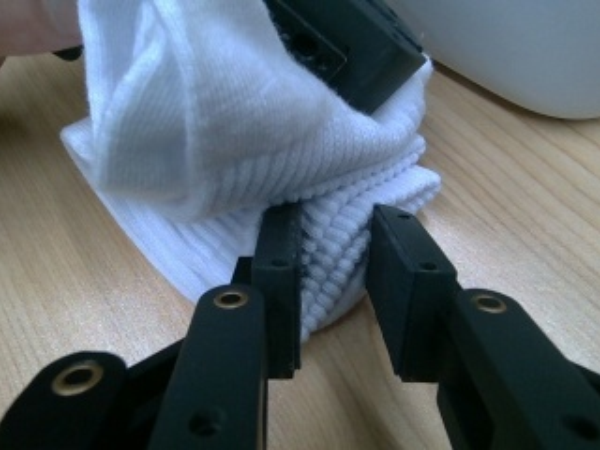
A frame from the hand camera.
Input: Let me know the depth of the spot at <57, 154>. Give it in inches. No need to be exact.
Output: 6
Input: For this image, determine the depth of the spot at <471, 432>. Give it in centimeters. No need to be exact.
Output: 6
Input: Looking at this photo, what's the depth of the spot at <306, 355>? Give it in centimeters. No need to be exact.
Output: 11
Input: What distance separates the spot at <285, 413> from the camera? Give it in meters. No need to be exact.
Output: 0.10
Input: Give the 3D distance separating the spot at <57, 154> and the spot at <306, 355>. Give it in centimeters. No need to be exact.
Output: 11
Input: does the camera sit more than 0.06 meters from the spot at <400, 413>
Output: Yes
